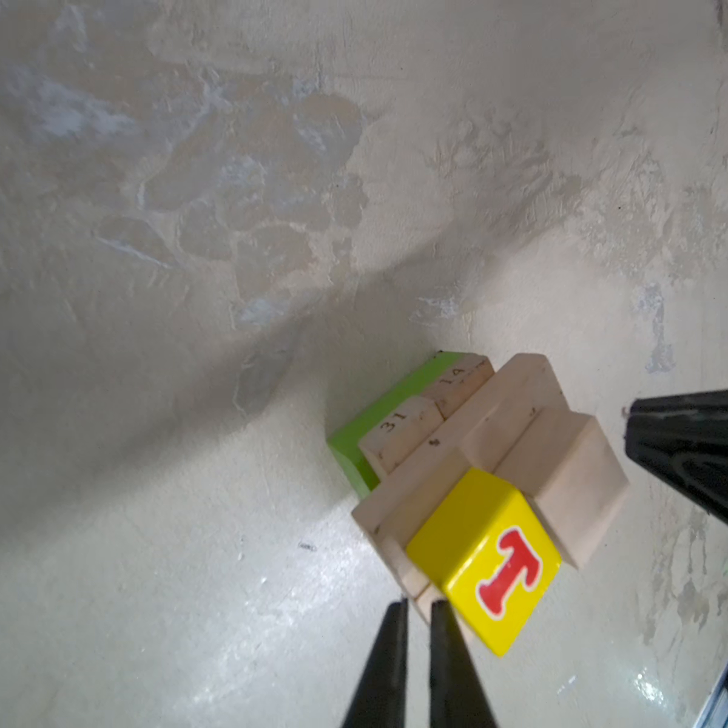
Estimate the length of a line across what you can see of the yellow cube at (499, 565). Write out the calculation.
Physical size ≈ 3.4 cm
Edges: (443, 502), (535, 605)
Apparent size = sqrt((535 - 443)^2 + (605 - 502)^2) = 138 px
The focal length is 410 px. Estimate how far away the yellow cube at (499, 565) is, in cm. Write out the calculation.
Distance = focal length * physical size / apparent size = 410 * 3.4 / 138 = 10.1 cm
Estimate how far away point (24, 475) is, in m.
0.114
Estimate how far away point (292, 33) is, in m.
0.146
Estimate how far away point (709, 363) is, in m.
0.299
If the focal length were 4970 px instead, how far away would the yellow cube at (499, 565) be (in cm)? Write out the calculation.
Distance = focal length * physical size / apparent size = 4970 * 3.4 / 138 = 122.4 cm
